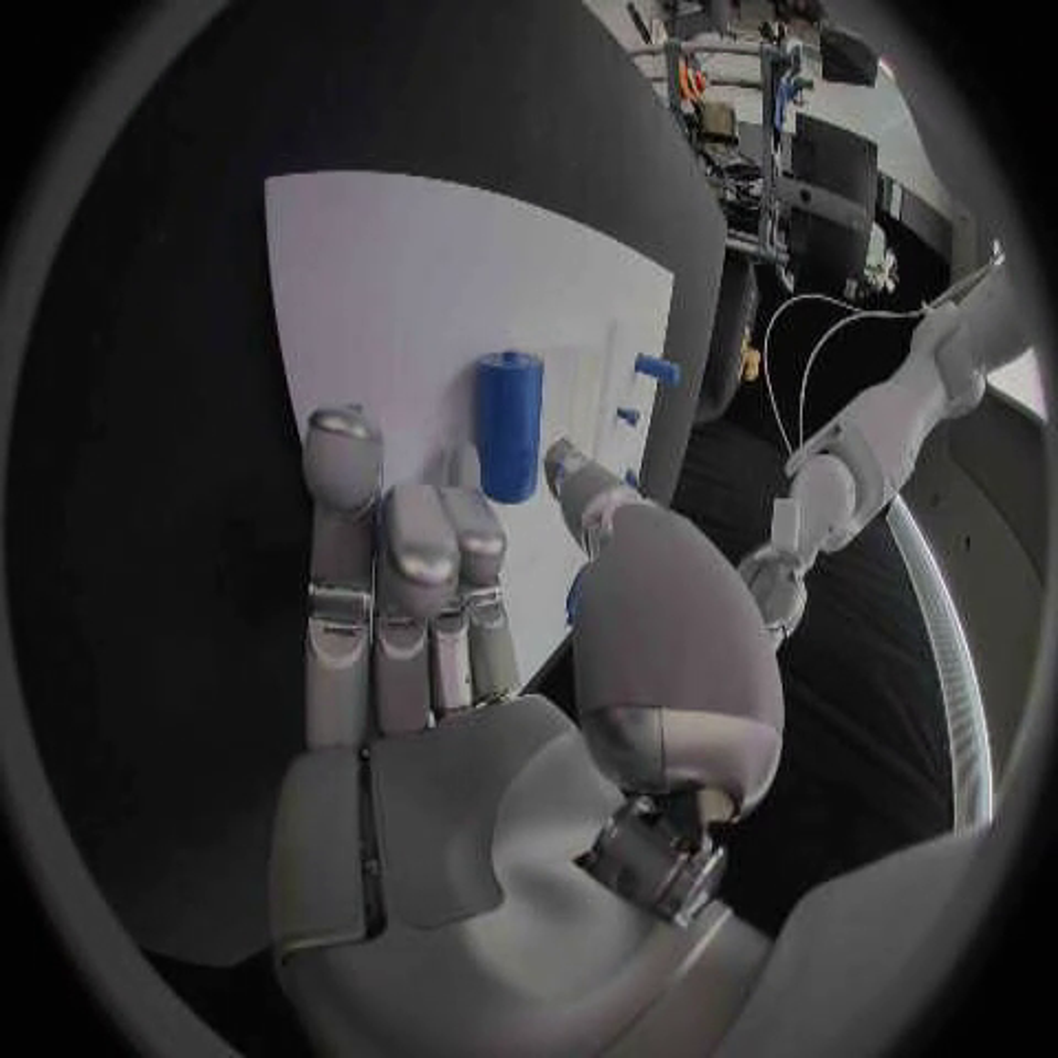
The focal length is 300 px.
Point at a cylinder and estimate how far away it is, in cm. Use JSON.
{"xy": [510, 426], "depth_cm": 13.3}
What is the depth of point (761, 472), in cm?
183.0
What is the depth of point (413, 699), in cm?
8.6
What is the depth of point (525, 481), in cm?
14.9
